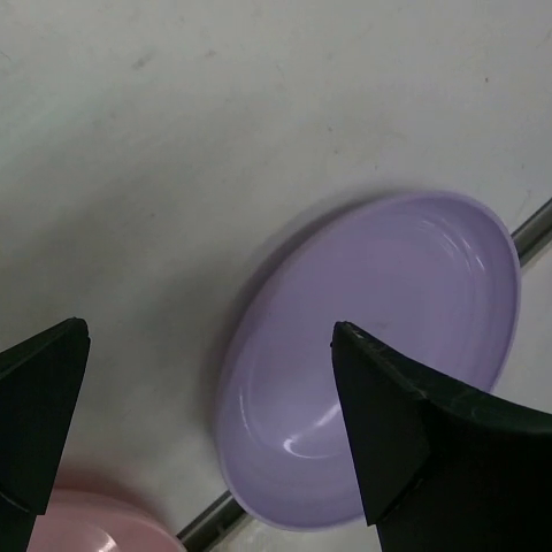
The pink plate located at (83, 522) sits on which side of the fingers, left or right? left
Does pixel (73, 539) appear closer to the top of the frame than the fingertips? no
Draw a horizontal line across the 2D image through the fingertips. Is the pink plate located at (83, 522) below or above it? below
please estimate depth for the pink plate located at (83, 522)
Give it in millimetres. 207 mm
